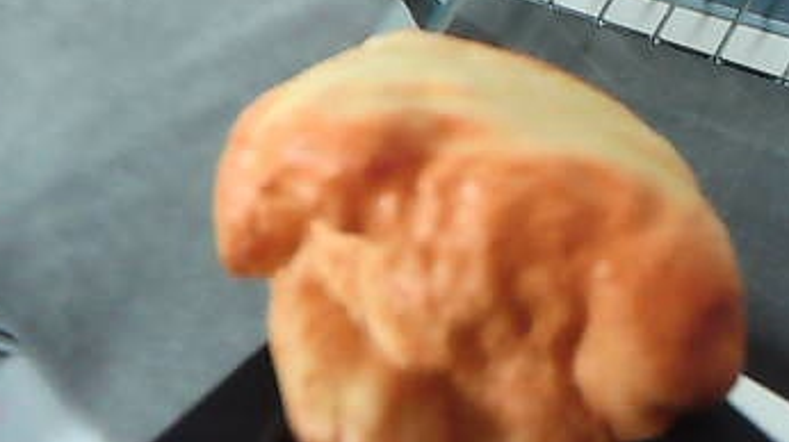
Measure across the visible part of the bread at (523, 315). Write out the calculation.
Real size ≈ 4.0 cm
Opposite edges: (286, 413), (729, 232)
Size in the image = sqrt((729 - 286)^2 + (413 - 232)^2) = 479 px
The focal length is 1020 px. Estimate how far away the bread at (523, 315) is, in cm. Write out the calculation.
Distance = focal length * real size / size in the image = 1020 * 4.0 / 479 = 8.5 cm
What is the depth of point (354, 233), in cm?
8.2
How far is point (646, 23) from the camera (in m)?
0.418
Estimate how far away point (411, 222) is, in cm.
8.0
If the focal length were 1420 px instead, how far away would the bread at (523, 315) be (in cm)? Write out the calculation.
Distance = focal length * real size / size in the image = 1420 * 4.0 / 479 = 11.9 cm
